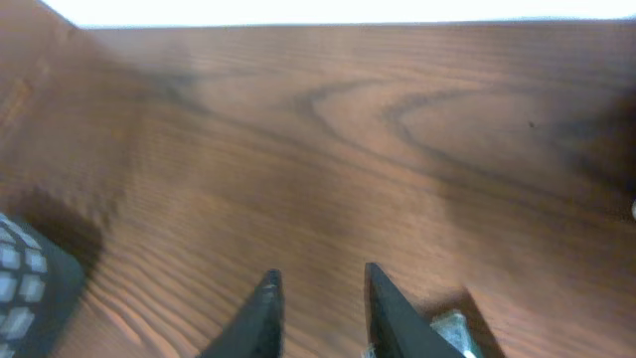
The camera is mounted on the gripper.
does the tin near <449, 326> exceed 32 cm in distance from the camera No.
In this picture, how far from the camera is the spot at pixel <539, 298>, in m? 0.193 m.
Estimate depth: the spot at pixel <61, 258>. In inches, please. 12.7 in.
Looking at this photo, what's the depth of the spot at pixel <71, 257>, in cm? 34.5 cm.
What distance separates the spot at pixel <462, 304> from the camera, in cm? 20.6 cm.
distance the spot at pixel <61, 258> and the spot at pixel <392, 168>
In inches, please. 13.3 in.
